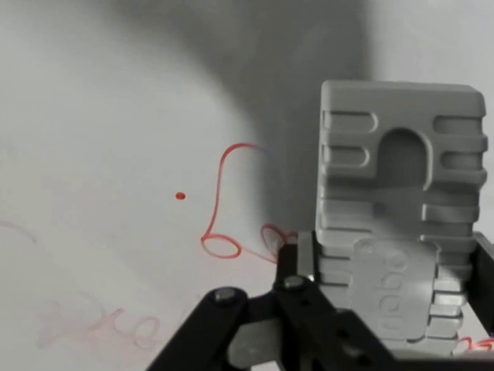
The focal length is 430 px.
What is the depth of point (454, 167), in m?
0.144
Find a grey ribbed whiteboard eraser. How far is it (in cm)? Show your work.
Position in the image: (402, 175)
Edges: (316, 214), (475, 221)
Apparent size = √((475 − 316)² + (221 − 214)²) = 159 px
True size ≈ 5.5 cm
Depth = focal length × true size ÷ apparent size = 430 × 5.5 ÷ 159 = 14.9 cm
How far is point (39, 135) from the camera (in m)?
0.228
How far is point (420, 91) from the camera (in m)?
0.141
